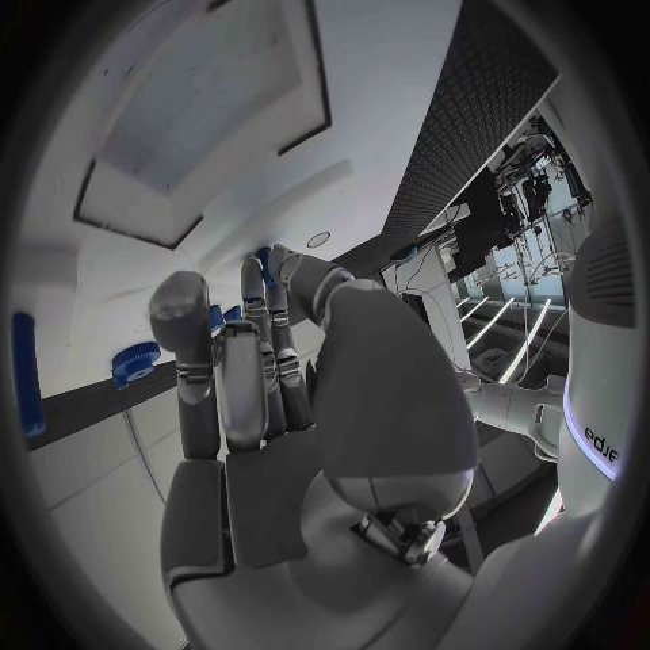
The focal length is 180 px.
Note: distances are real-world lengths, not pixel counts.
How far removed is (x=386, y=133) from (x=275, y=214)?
7.5cm

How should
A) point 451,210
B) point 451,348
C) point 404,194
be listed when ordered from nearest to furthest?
point 404,194
point 451,210
point 451,348

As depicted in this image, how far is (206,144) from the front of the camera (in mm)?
33

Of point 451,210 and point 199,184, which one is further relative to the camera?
point 451,210

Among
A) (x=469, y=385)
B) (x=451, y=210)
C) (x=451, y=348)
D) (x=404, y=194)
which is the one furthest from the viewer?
(x=451, y=348)

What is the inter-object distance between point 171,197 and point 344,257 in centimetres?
27.4

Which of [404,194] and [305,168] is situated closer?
[305,168]

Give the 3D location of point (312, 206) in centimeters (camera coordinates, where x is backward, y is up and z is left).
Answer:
(-11.1, 6.3, 0.5)

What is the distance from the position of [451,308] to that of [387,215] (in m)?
1.442

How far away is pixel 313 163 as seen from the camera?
0.078 meters

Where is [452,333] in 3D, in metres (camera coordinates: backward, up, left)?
(-1.260, -0.064, -1.092)

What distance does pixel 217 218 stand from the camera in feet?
0.255

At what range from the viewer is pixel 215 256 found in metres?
0.103

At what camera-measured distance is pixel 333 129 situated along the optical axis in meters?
0.063

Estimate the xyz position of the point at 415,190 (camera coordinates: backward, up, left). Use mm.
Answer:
(-167, 121, -107)

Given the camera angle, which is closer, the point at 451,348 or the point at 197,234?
the point at 197,234

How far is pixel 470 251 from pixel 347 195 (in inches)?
52.27

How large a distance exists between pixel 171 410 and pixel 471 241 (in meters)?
2.257

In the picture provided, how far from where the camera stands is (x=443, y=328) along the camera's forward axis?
4.185 feet

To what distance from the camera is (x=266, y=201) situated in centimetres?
8.6

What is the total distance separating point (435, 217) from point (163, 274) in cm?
44.6

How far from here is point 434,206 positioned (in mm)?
246

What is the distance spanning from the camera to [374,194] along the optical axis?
0.446 ft
